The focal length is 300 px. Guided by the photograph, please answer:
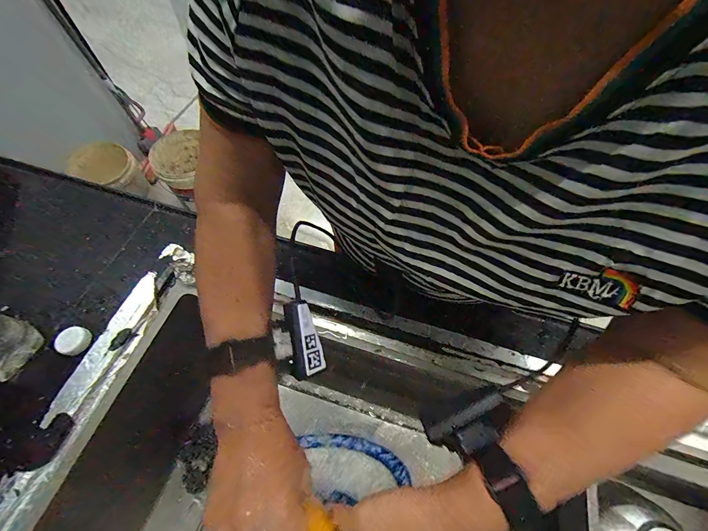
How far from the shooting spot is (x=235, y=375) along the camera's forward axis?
24.7cm

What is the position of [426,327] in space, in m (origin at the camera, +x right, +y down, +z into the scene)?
(0.088, 0.075, 0.367)

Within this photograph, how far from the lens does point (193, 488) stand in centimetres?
44.7

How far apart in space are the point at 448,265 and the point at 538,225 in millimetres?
67

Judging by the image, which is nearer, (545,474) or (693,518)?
(545,474)

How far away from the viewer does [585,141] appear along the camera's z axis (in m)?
0.151

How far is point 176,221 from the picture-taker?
1.459ft

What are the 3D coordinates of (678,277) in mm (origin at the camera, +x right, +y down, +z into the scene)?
(171, 6, 160)

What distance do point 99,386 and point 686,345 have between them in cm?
52.0

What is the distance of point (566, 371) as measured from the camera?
242 millimetres

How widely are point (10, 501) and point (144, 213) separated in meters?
0.339

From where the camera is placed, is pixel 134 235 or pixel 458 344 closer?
pixel 458 344

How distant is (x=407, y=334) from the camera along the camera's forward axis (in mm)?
368

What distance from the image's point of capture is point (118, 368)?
0.349 m

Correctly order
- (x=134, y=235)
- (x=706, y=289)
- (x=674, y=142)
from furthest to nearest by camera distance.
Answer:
(x=134, y=235)
(x=706, y=289)
(x=674, y=142)

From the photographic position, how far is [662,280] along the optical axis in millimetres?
166

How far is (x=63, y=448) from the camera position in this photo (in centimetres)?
31.2

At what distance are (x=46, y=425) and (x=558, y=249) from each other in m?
0.491

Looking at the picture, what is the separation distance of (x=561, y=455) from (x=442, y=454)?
30.0cm

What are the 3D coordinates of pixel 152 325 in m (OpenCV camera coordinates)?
(-0.250, 0.075, 0.378)

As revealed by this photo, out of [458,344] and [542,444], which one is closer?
[542,444]

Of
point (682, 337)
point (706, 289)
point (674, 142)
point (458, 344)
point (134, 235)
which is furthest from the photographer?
point (134, 235)

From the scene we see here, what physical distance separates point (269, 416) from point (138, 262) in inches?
11.60
